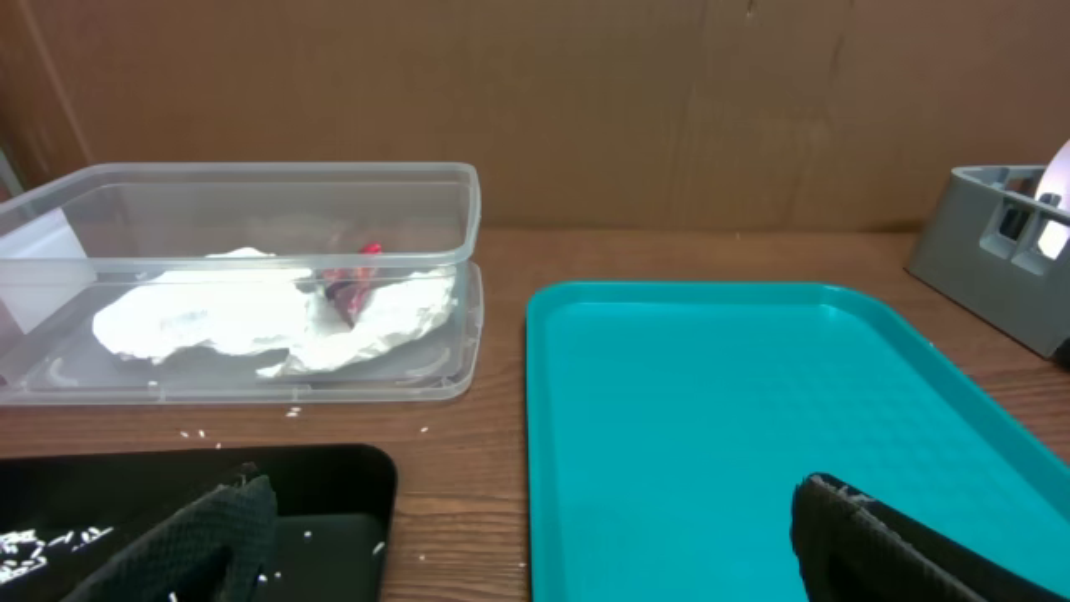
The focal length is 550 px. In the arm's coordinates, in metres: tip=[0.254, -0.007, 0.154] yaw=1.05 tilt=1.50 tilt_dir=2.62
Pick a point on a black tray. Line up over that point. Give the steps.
Black tray: pixel (69, 494)
Going straight down, the gripper lands: below the image
Gap right in the image ≈ -0.222 m
Gap up in the image ≈ 0.112 m
Image right, in the arm's axes = (cos(yaw), sin(yaw)) = (cos(1.05), sin(1.05)) = (0.498, 0.867)
Image up, in the arm's axes = (-sin(yaw), cos(yaw)) = (-0.867, 0.498)
Move = gap right × image right + gap up × image up = -0.222 × (0.498, 0.867) + 0.112 × (-0.867, 0.498) = (-0.208, -0.137) m
Goal = tip + move = (0.254, -0.007) + (-0.208, -0.137) = (0.046, -0.144) m
Distance to move = √((-0.208)² + (-0.137)²) = 0.249 m
Already lined up (within 0.02 m)? 0.249 ≥ 0.02, so no
